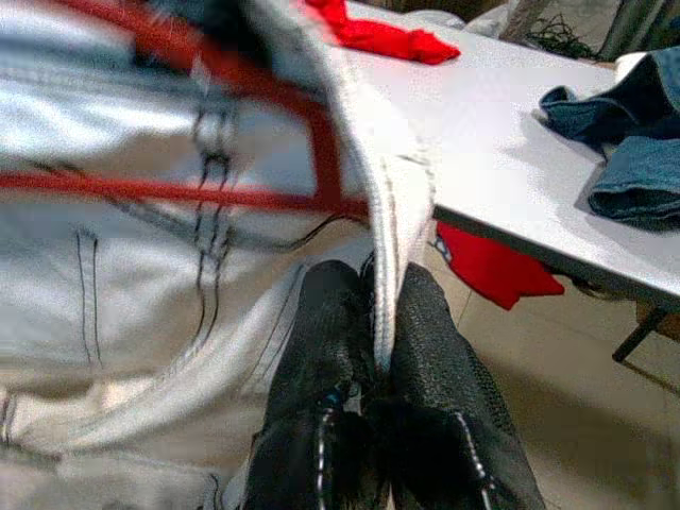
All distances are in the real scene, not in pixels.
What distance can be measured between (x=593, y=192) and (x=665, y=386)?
100.1 cm

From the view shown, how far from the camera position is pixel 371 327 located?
0.223 feet

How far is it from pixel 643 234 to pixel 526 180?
3.84 inches

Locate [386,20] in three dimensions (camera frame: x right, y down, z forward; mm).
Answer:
(83, -435, 804)

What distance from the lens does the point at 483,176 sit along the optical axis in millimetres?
368

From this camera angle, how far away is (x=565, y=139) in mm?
458

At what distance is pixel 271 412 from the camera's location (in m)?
0.062

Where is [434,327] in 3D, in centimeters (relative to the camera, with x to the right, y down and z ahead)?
(1.4, 1.2, 6.6)

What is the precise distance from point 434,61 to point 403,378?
2.163 ft

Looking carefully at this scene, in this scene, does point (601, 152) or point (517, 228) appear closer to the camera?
point (517, 228)

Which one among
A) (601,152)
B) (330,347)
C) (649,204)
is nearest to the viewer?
(330,347)

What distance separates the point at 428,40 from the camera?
65.1 centimetres

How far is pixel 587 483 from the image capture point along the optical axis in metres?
0.853

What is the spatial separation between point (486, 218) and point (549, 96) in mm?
264

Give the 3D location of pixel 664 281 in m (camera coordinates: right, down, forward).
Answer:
(0.220, 0.020, 0.292)

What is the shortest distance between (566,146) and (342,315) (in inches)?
18.16

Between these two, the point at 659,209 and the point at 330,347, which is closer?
the point at 330,347

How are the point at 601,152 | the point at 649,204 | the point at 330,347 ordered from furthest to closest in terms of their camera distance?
the point at 601,152 → the point at 649,204 → the point at 330,347

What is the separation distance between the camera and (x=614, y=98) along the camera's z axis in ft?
1.359

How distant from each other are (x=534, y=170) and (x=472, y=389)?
38.0cm

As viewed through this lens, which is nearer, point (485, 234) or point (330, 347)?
point (330, 347)

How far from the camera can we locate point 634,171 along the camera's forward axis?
12.39 inches

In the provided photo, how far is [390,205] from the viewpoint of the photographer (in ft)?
0.232
